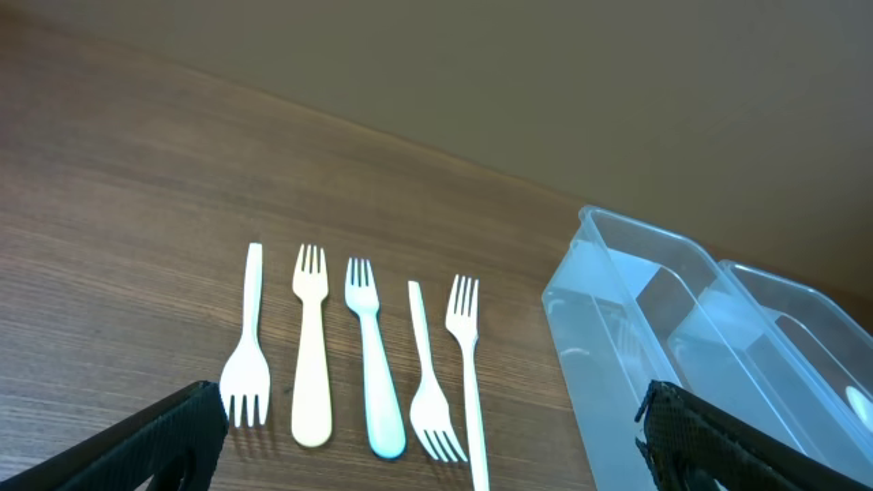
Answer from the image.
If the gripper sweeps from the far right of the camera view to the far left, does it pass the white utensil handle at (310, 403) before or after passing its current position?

after

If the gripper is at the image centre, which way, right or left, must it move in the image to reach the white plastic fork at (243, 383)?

left

